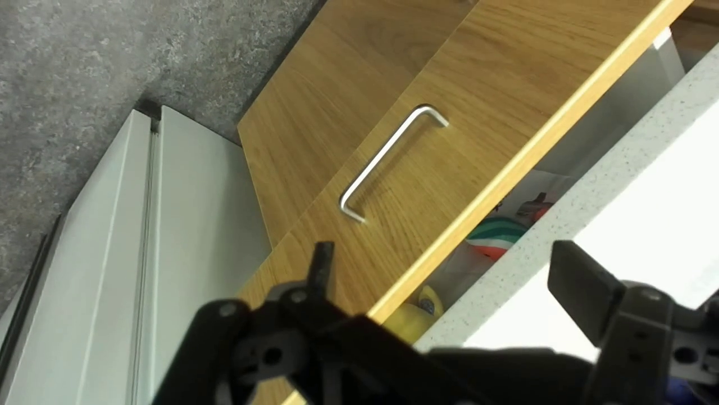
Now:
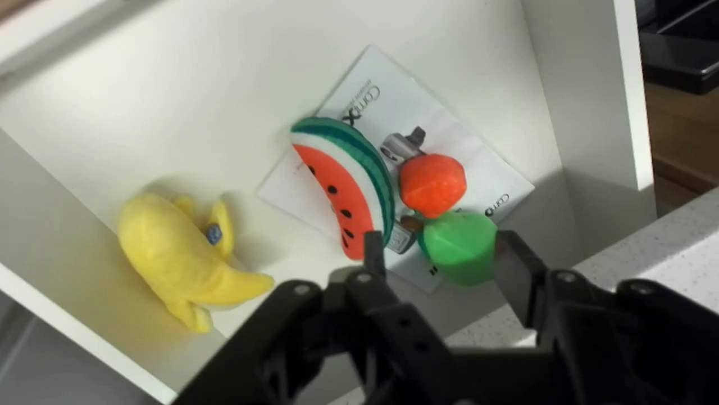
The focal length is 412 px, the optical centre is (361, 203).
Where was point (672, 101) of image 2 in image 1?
out of view
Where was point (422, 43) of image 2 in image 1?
out of view
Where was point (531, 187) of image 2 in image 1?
hidden
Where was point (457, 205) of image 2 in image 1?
hidden
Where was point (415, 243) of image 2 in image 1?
hidden
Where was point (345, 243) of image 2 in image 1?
hidden
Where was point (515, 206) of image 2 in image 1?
hidden
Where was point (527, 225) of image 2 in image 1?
hidden
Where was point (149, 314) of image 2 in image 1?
hidden
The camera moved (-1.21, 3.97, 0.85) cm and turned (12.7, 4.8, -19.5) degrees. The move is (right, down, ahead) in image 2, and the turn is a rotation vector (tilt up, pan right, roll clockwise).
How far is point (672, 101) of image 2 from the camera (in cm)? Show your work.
Match in image 1: out of view, so can't triangulate
Depth: about 37.8 cm
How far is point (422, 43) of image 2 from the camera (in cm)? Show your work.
Match in image 1: out of view, so can't triangulate
Depth: about 30.9 cm
